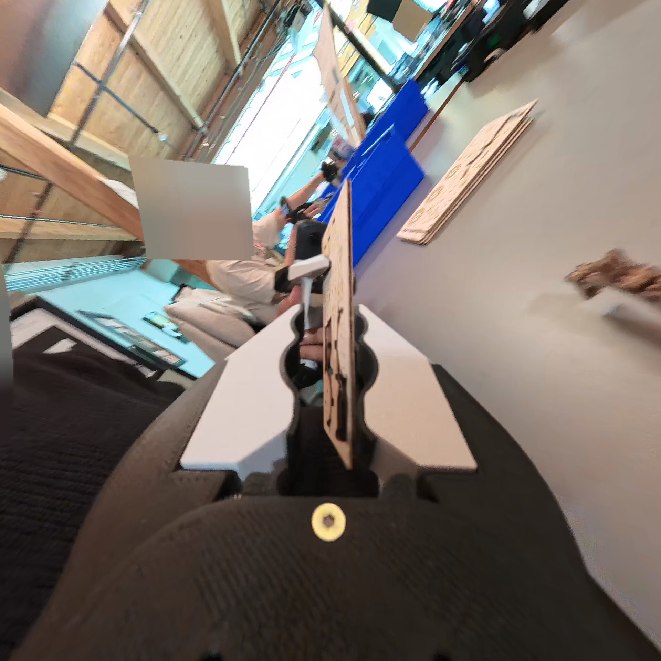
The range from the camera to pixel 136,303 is 4.655 m.
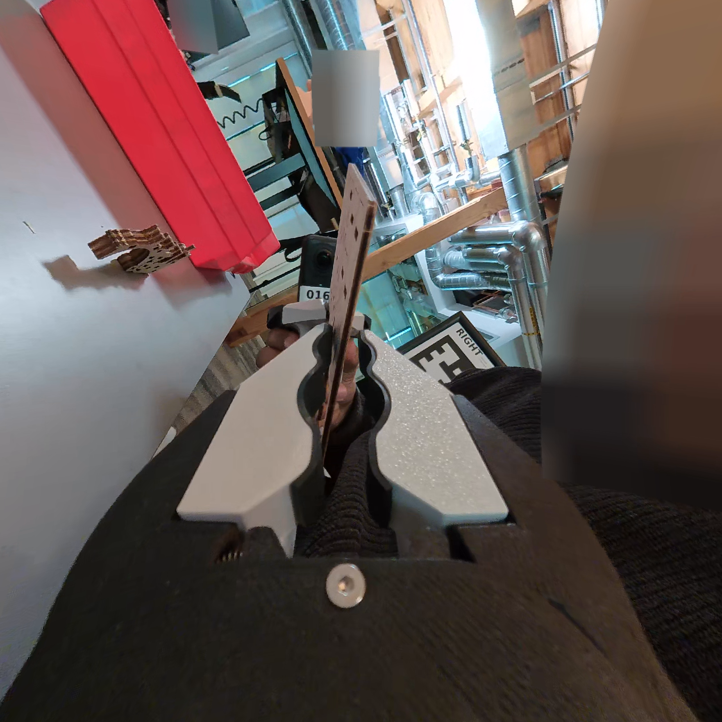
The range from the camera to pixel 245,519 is 0.063 m.
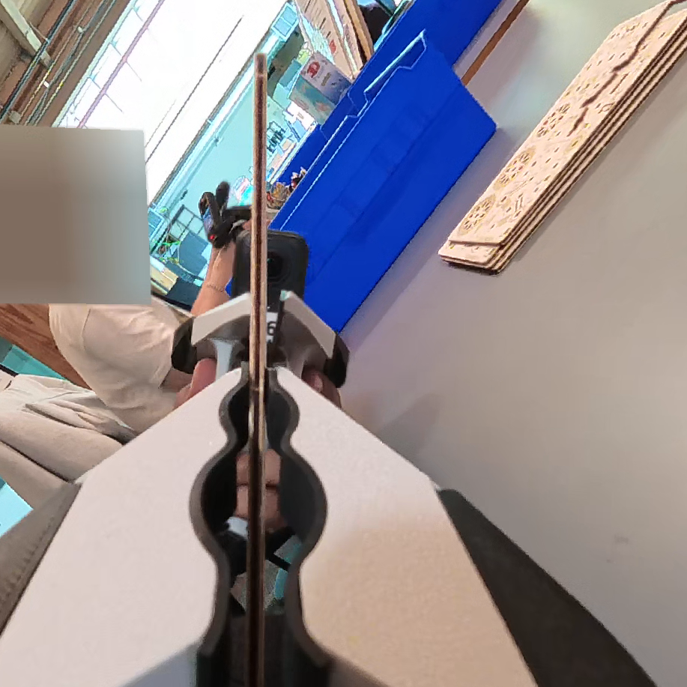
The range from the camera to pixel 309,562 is 0.078 m.
